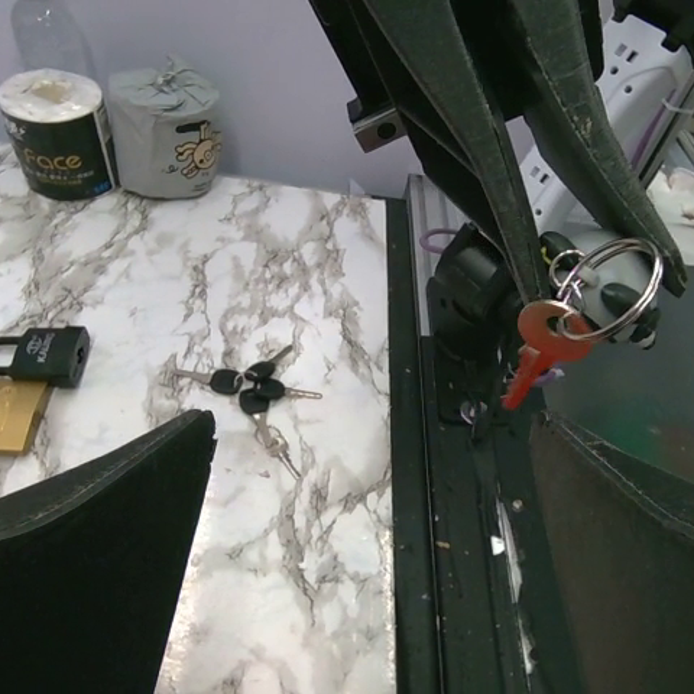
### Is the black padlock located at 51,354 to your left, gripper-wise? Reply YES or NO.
YES

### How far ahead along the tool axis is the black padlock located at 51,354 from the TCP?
22.5 centimeters

